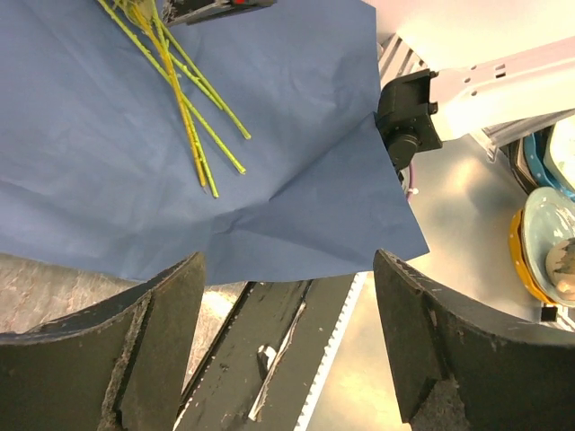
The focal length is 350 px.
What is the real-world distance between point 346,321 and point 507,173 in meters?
0.514

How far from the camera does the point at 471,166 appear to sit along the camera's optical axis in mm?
654

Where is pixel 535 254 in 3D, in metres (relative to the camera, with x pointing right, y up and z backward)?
(0.424, -0.066, -0.608)

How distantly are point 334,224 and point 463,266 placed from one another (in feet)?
1.027

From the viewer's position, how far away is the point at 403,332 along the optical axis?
110 millimetres

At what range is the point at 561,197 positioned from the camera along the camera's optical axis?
2.178 feet

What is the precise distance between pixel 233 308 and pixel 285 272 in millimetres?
70

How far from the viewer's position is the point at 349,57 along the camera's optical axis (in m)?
0.561

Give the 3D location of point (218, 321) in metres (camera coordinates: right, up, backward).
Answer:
(-0.075, -0.105, -0.356)

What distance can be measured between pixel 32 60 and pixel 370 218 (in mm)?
361

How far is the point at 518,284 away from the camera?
0.629m

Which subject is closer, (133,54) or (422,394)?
(422,394)

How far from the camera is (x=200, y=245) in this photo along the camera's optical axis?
365 millimetres

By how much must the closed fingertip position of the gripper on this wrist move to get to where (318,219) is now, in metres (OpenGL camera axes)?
(0.029, 0.016, -0.231)

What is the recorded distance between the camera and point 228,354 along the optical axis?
351mm

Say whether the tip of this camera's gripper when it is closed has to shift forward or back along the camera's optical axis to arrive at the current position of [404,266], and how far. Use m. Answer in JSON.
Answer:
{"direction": "back", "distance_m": 0.022}

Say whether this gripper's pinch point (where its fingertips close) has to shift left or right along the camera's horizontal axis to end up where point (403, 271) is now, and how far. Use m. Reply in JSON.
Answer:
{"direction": "right", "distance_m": 0.039}

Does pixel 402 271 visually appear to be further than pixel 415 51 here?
No

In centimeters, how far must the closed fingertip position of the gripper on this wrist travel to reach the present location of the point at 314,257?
21.0

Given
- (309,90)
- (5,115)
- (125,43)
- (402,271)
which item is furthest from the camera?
(309,90)

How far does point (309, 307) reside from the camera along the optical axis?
408 mm

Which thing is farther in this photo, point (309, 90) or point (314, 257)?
point (309, 90)

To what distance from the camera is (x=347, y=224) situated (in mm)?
361

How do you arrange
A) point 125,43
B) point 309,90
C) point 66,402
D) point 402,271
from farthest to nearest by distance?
1. point 309,90
2. point 125,43
3. point 402,271
4. point 66,402

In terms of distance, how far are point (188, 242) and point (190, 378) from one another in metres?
0.130

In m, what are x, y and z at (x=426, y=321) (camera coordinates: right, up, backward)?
(0.035, -0.027, -0.091)

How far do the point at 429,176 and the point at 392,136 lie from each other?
0.228 m
